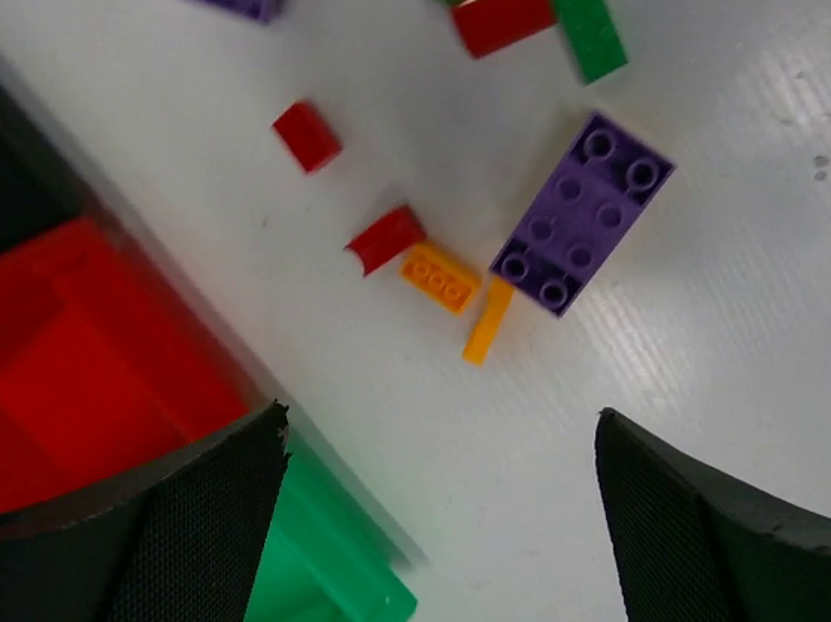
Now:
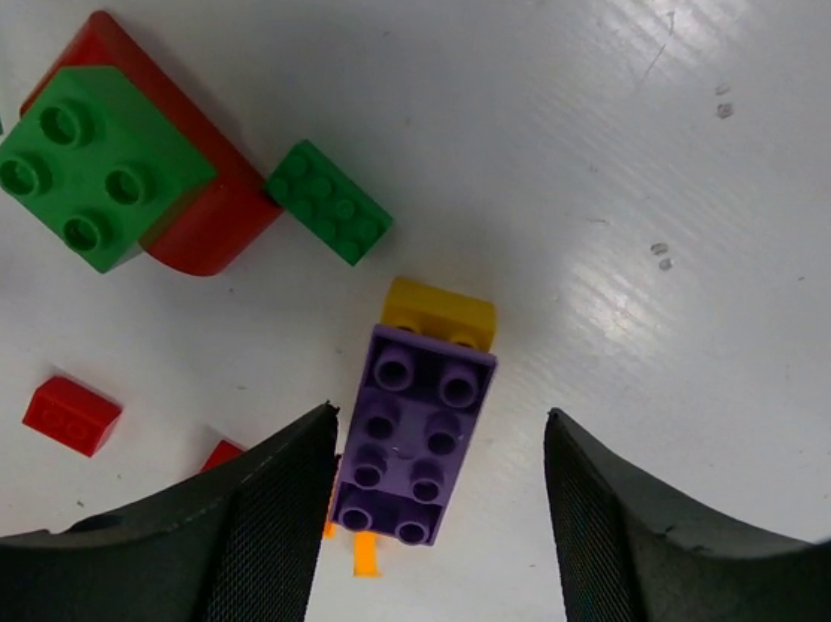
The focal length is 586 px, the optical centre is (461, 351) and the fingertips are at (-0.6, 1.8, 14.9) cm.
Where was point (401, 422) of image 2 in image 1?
[586, 192]
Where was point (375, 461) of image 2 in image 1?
[553, 218]
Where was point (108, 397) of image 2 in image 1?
[336, 136]
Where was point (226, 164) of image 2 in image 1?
out of view
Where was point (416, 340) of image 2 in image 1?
[624, 130]
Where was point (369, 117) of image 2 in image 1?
out of view
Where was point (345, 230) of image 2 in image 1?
[599, 50]
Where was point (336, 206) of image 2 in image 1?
[602, 29]
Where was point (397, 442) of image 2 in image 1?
[577, 207]
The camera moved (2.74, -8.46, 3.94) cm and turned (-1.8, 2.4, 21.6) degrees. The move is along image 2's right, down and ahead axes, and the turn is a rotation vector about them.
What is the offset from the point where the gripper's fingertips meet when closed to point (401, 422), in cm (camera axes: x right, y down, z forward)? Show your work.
Same point in image 1: (586, 192)
Lens distortion: small
Corrected for the turn = (586, 192) rotated by (1.8, -2.4, -21.6) degrees = (491, 143)
Parallax in y = 143 - 422 = -279 px
Pixels from centre = 143 - 351 = -208 px
Depth = (focal length × move down - pixels from centre × move ahead) / parallax = (586 × (-8.46) - (-208) × 3.94) / (-279) = (-4957.56 - (-819.52)) / (-279) = -4138.04 / (-279) = 14.8 cm
Right of the camera = (x - centre x) × depth / focal length = (401 - 461) × 14.8 / 586 = -1.5 cm
Down from the camera = (y - centre y) × depth / focal length = (422 - 351) × 14.8 / 586 = 1.8 cm
Offset = (right, down, depth) - fingertips = (-1.5, 1.8, 14.8) - (-0.6, 1.8, 14.9) = (-0.9, 0.0, -0.1) cm
Would the fingertips close on that exact spot? yes
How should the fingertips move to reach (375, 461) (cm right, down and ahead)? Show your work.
Same point in image 1: (553, 218)
Lens distortion: small
Corrected for the turn = (553, 218) rotated by (1.8, -2.4, -21.6) degrees = (470, 179)
Parallax in y = 179 - 461 = -282 px
Pixels from centre = 179 - 351 = -172 px
Depth = (focal length × move down - pixels from centre × move ahead) / parallax = (586 × (-8.46) - (-172) × 3.94) / (-282) = (-4957.56 - (-677.68)) / (-282) = -4279.88 / (-282) = 15.2 cm
Right of the camera = (x - centre x) × depth / focal length = (375 - 461) × 15.2 / 586 = -2.2 cm
Down from the camera = (y - centre y) × depth / focal length = (461 - 351) × 15.2 / 586 = 2.9 cm
Offset = (right, down, depth) - fingertips = (-2.2, 2.9, 15.2) - (-0.6, 1.8, 14.9) = (-1.6, 1.1, 0.3) cm
Would the fingertips close on that exact spot? yes
